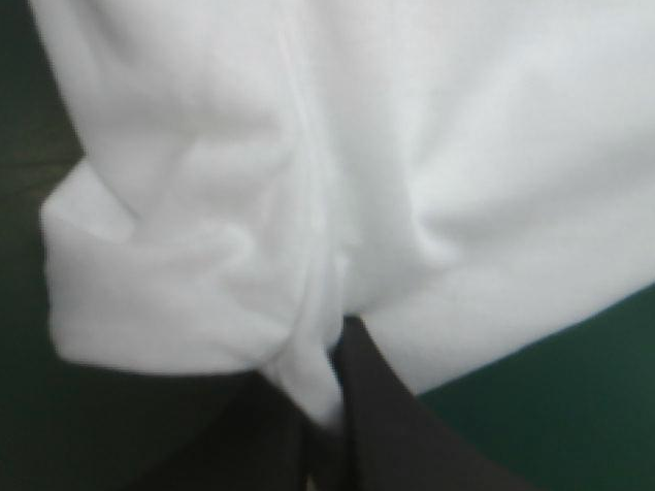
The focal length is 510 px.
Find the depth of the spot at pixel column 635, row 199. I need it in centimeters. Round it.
approx. 12 cm
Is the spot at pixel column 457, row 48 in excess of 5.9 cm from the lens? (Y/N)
Y
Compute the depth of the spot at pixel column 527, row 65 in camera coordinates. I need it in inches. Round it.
approx. 4 in
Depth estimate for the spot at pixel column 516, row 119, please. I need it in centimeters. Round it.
approx. 11 cm
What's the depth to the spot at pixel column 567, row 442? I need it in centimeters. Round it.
approx. 14 cm
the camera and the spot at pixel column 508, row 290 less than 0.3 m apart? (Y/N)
Y
